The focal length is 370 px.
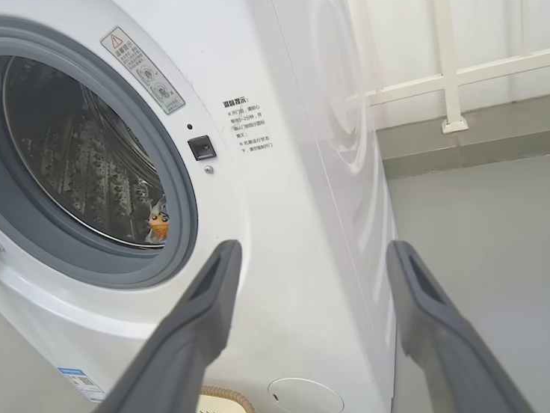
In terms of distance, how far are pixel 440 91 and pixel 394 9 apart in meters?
0.25

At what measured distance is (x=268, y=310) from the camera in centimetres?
40.4

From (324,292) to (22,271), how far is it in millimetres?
417

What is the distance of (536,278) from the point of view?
0.59 m

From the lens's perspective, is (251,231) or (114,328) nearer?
(251,231)

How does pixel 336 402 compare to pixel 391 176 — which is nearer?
pixel 336 402

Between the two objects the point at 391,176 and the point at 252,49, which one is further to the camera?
the point at 391,176

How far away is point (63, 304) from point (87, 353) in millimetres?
96

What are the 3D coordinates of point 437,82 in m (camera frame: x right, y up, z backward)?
(0.424, 0.323, -0.920)

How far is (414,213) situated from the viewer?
33.65 inches

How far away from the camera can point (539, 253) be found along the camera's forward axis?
2.070 feet

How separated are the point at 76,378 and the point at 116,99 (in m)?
0.53

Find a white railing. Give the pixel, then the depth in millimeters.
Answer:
(497,66), 868 millimeters

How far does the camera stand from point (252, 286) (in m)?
0.39

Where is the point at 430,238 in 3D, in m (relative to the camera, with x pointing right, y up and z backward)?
(0.330, -0.067, -0.766)

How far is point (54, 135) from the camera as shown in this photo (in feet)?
1.99

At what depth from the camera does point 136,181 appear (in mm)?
725

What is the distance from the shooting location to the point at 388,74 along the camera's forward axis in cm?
96.9
